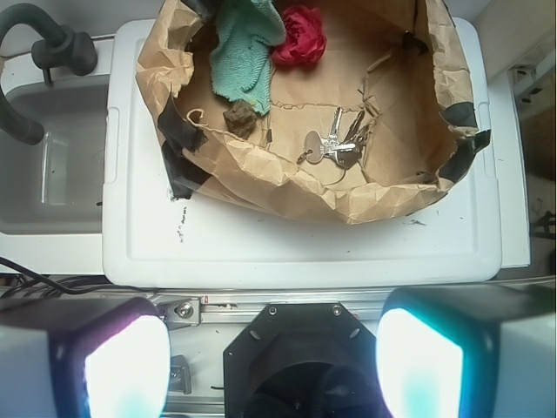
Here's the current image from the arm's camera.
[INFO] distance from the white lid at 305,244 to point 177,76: 0.18 m
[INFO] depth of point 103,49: 0.31 m
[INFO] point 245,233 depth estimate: 0.29 m
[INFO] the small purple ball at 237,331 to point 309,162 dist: Not in view
